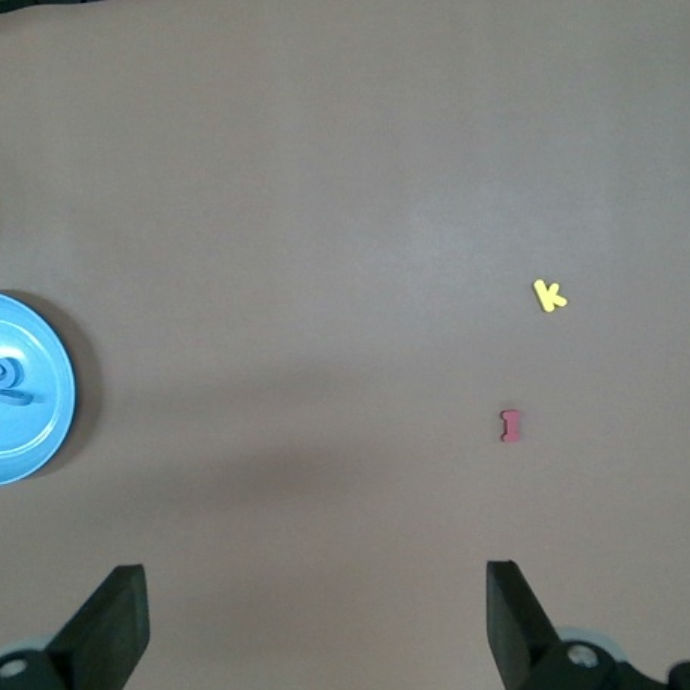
Compared with the jaws, the red letter at (x=513, y=427) is off to the right.
To be level with the red letter at (x=513, y=427), the gripper must still advance 411 millimetres.
